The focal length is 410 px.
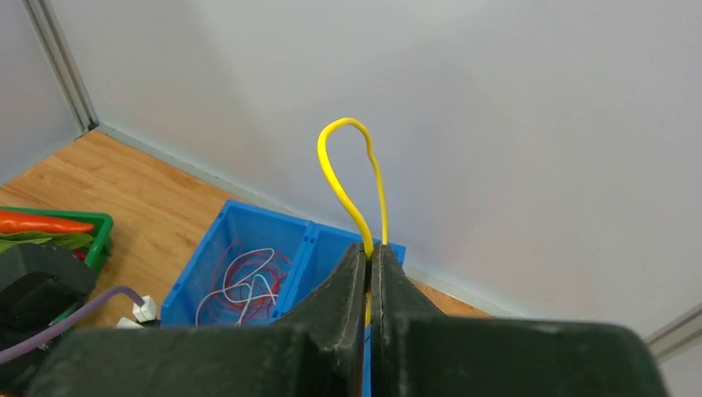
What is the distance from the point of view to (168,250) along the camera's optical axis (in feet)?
2.403

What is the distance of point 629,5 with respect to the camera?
387mm

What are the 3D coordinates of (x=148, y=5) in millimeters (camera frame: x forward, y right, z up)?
(662, -321, 307)

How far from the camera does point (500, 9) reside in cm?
44.1

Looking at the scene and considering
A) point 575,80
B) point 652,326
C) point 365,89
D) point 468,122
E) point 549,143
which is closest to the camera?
point 575,80

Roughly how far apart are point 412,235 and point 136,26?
591 millimetres

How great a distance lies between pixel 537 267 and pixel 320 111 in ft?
1.407

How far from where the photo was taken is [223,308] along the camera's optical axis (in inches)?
26.13

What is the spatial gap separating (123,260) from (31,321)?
1.204 feet

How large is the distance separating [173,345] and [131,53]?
85.3cm

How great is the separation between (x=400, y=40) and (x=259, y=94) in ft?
0.881

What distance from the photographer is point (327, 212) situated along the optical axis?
31.31 inches

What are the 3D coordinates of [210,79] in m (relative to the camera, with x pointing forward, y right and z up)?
(0.705, -0.237, 0.202)

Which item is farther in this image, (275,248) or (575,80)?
(275,248)

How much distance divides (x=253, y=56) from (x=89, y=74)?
0.440 metres

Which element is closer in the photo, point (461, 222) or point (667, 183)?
point (667, 183)

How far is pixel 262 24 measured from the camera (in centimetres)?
59.1

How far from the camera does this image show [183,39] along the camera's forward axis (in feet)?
2.217

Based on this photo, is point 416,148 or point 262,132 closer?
point 416,148

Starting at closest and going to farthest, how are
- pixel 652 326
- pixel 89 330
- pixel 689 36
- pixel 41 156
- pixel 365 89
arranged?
1. pixel 89 330
2. pixel 689 36
3. pixel 365 89
4. pixel 652 326
5. pixel 41 156

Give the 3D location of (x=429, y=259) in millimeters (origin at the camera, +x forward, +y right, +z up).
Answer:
(750, 145, -113)

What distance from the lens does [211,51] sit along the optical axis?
26.22 inches

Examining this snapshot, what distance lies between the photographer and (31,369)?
1.209 ft
